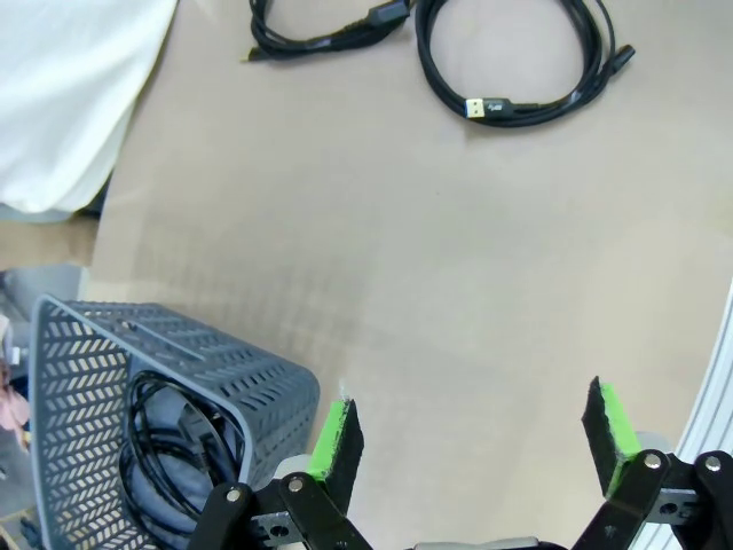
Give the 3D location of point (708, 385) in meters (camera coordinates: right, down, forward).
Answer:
(0.275, 0.084, 0.247)

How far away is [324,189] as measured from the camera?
32.4cm

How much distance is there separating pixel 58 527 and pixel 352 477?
41.4 centimetres

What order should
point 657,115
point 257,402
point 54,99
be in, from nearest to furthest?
point 257,402, point 657,115, point 54,99

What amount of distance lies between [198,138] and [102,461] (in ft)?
1.147

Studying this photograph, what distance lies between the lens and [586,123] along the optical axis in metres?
0.272

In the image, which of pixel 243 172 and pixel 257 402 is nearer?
pixel 257 402

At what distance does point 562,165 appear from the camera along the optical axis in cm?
27.8

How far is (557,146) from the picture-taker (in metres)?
0.278

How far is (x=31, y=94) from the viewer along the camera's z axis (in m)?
0.283

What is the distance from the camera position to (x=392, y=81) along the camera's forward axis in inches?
12.20

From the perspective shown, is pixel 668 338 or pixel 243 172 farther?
pixel 243 172

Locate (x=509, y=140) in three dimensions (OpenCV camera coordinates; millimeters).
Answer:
(106, -106, 288)

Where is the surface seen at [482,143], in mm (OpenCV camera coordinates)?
(86, -104, 293)

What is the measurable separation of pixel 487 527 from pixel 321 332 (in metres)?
0.213

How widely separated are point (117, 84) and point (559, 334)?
48.6 cm

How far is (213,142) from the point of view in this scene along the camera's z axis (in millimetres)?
352

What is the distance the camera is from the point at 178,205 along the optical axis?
1.186ft

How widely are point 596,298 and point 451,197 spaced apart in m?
0.131

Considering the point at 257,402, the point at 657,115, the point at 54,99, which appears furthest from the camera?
the point at 54,99

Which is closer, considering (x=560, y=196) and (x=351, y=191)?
(x=560, y=196)

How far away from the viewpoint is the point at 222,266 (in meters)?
0.348

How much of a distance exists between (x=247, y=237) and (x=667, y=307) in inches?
13.53
